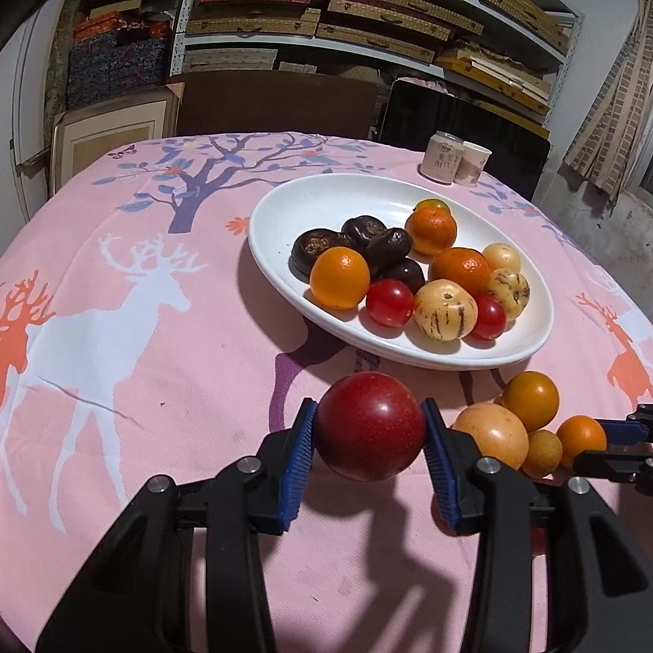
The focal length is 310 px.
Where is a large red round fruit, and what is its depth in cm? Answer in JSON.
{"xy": [367, 422], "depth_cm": 9.5}
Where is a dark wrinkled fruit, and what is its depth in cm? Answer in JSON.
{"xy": [365, 227], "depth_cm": 23.4}
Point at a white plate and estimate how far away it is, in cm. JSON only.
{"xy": [301, 205], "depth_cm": 26.3}
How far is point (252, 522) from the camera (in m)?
0.06
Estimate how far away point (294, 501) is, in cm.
7.5
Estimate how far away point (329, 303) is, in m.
0.18
